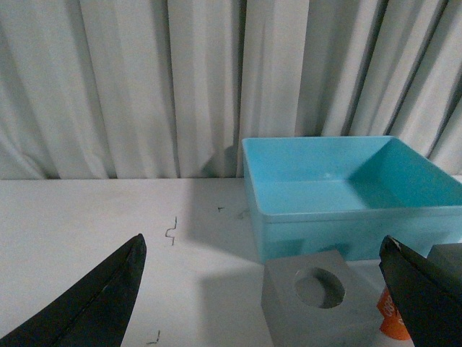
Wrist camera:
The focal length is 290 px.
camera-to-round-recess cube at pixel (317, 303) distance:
291 mm.
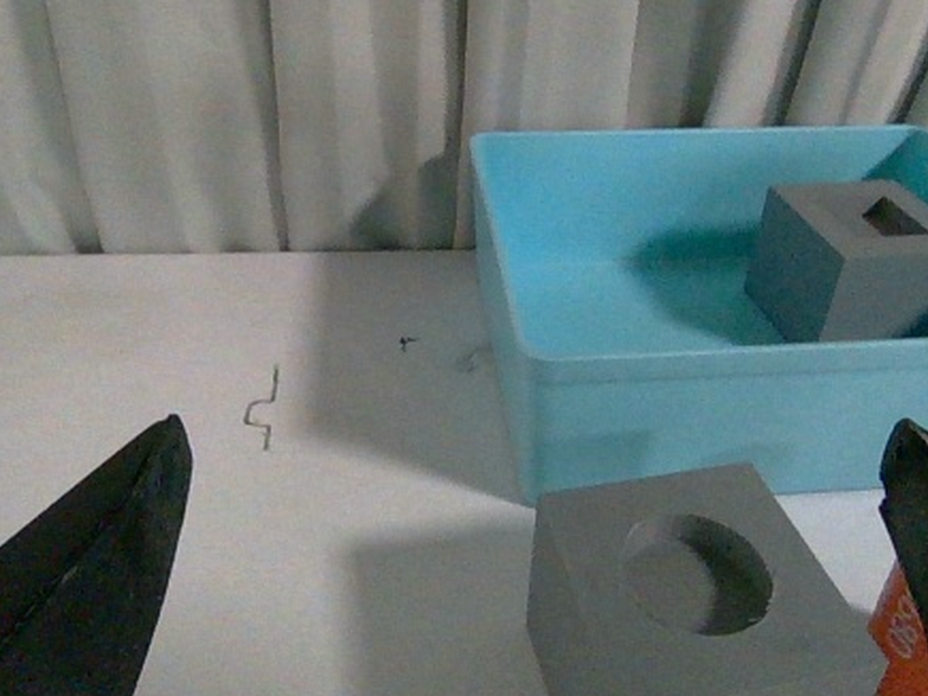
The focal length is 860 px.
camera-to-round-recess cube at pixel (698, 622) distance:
291 mm.
